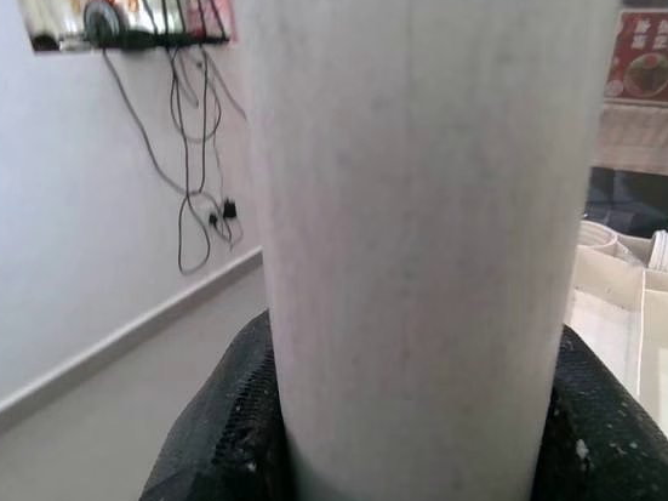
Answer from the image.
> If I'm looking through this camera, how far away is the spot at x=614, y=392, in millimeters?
Roughly 63 millimeters
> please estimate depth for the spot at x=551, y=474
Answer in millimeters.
Roughly 61 millimeters
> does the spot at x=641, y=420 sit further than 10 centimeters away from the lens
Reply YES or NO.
NO
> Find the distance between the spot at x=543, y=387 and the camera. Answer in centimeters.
Roughly 5.9 centimeters
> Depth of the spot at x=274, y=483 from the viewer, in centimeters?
Roughly 6.1 centimeters
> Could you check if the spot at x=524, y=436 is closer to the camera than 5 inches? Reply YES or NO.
YES
